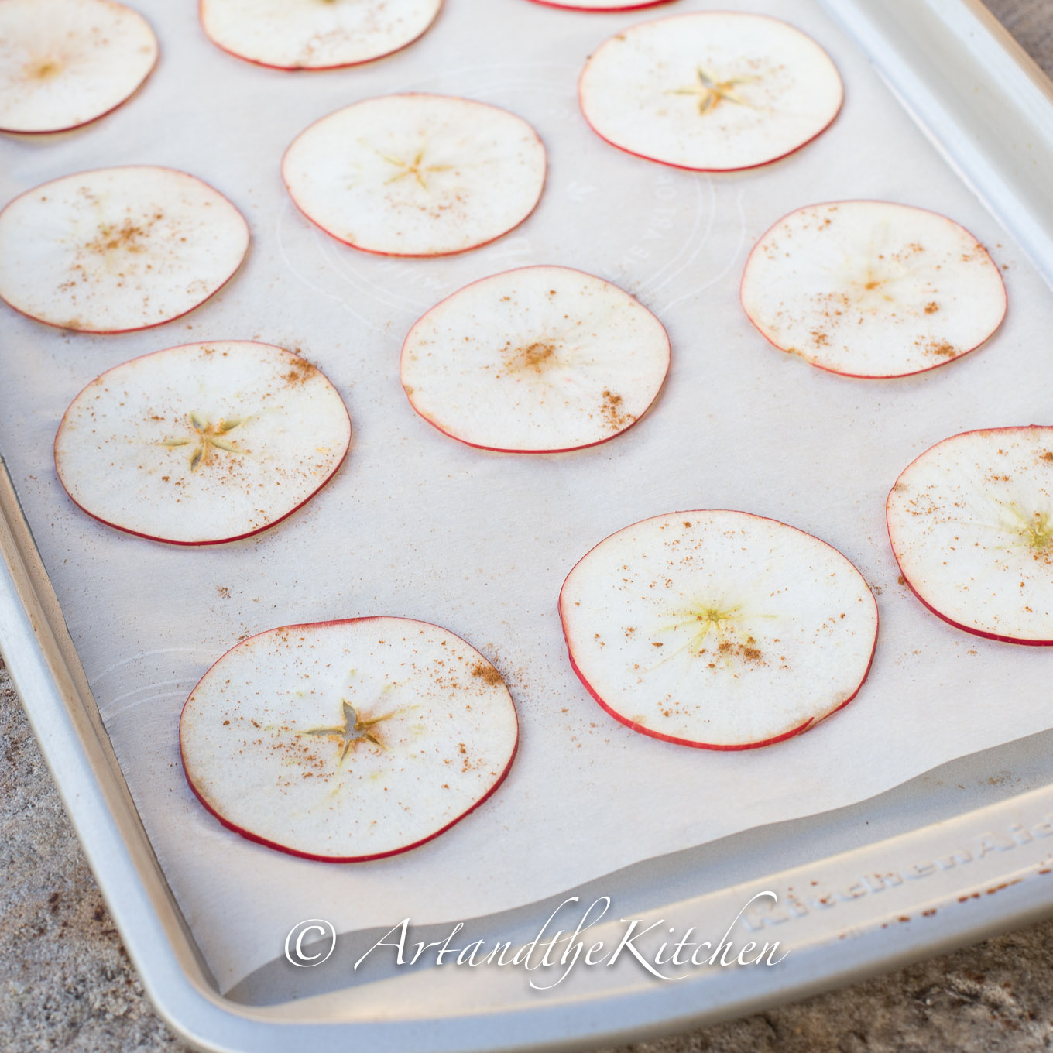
[request] Report the depth value at the thinly sliced apple at (347, 737). Roughly is fine.
[reply] ~13 inches
[request] What is the true length of the thinly sliced apple at (347, 737), not its size in pixels? Roughly is fine.
[reply] ~3 inches
